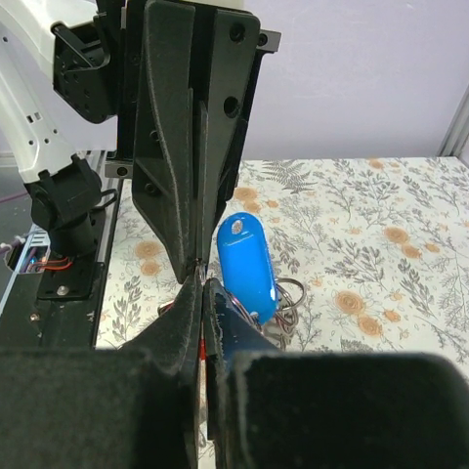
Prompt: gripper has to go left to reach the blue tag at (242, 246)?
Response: no

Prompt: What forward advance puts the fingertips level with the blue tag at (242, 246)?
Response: about 1.3 cm

